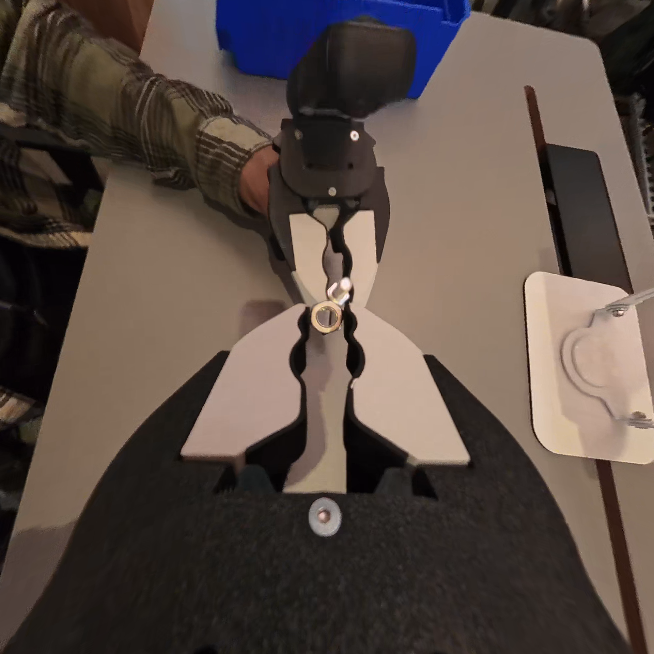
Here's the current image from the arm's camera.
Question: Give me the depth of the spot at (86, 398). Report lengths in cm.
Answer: Roughly 25.9 centimetres

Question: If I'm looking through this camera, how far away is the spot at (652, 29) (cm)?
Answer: Roughly 153.5 centimetres

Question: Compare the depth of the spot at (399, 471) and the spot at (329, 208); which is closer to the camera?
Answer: The spot at (399, 471)

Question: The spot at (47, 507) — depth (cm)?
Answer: Roughly 23.6 centimetres

